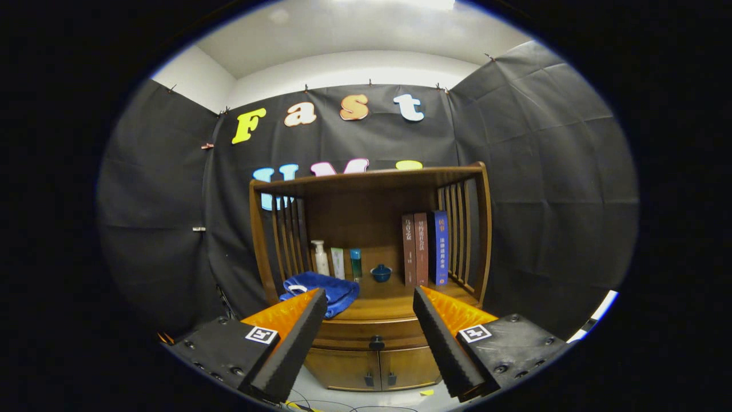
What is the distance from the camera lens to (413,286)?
0.547m

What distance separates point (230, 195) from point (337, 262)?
986mm

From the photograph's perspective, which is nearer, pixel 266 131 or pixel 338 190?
pixel 338 190

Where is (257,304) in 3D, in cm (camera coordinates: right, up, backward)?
(-84.2, -77.7, -104.6)

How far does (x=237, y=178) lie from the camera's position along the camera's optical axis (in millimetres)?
1036

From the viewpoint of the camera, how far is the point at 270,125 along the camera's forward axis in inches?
41.61

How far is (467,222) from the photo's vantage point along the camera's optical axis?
465 millimetres

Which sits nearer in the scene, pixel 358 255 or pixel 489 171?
pixel 358 255

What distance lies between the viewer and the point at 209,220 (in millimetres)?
978

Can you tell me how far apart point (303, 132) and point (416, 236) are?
103.2 cm

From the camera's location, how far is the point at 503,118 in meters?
0.693

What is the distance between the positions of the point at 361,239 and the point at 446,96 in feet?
4.437

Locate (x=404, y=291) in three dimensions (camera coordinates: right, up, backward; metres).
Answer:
(0.106, -0.273, -0.522)

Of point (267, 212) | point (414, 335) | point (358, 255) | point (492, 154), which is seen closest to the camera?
point (414, 335)

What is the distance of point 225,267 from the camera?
102.2 centimetres

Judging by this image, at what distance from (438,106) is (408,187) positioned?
0.950m

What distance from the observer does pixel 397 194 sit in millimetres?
720

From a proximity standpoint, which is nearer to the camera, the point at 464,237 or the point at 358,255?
the point at 464,237

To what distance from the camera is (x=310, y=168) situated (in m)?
1.058

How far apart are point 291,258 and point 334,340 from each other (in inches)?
12.83

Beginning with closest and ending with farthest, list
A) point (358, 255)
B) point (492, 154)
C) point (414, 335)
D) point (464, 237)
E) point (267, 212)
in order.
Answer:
point (414, 335) → point (464, 237) → point (358, 255) → point (492, 154) → point (267, 212)

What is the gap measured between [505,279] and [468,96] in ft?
4.381

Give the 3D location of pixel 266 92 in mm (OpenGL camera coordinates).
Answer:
(-896, 1205, -1090)
